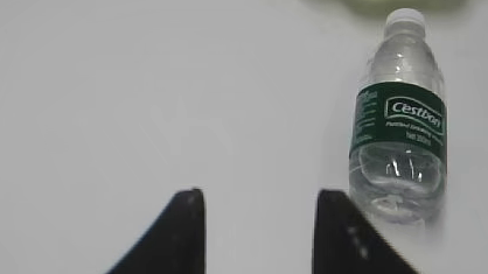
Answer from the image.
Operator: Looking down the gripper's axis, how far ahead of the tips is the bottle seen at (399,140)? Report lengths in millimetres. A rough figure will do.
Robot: ~212 millimetres
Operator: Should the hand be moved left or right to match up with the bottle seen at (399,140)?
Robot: Right
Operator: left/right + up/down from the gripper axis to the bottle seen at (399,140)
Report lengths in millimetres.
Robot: 89 millimetres to the right / 84 millimetres down
